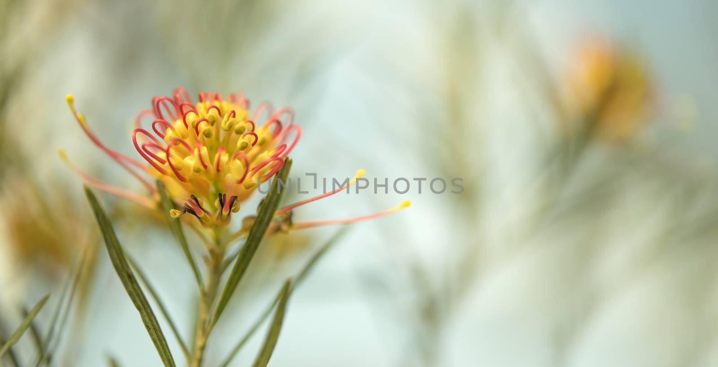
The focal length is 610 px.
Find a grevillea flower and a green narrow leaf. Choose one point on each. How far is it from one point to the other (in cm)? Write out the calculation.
Grevillea flower: pixel (207, 154), depth ≈ 12.3 cm
Green narrow leaf: pixel (253, 238), depth ≈ 11.0 cm
Gap in the image plane ≈ 2.0 cm
Depth gap = 12.3 − 11.0 = 1.3 cm
Distance = √(gap in the image plane² + depth gap²) = √(2.0² + 1.3²) = 2.4 cm
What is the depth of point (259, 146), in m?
0.13
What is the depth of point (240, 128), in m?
0.12
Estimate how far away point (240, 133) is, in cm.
12.6
